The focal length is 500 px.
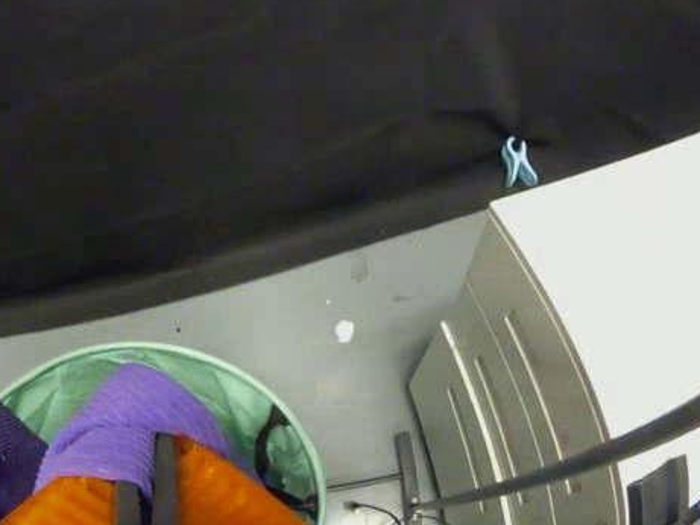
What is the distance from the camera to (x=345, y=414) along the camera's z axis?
0.96 meters

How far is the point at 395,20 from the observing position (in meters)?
0.72

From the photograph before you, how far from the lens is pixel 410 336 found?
1.07 m

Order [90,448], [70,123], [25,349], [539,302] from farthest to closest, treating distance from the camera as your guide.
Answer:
[25,349]
[70,123]
[539,302]
[90,448]

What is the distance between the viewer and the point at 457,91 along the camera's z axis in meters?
0.93

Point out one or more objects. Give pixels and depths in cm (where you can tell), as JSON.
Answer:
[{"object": "dark rail", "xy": [681, 413]}, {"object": "hamper", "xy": [254, 405], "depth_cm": 50.6}, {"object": "white cabinet", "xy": [618, 314]}]

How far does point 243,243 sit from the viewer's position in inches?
41.89

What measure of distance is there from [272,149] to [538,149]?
2.578ft

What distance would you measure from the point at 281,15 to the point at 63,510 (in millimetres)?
718

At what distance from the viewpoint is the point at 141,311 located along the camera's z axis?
107.1 centimetres

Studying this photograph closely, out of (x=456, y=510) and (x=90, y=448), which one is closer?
(x=90, y=448)

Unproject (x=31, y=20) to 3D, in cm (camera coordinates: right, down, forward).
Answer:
(-36.8, -35.7, 44.6)

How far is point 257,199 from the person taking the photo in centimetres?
95.1

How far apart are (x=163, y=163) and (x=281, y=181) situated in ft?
0.82

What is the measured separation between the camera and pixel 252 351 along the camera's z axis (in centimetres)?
104.4

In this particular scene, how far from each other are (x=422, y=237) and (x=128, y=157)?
2.507 ft

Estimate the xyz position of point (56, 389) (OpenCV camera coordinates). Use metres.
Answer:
(-0.334, 0.182, 0.488)

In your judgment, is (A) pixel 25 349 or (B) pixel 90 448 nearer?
(B) pixel 90 448
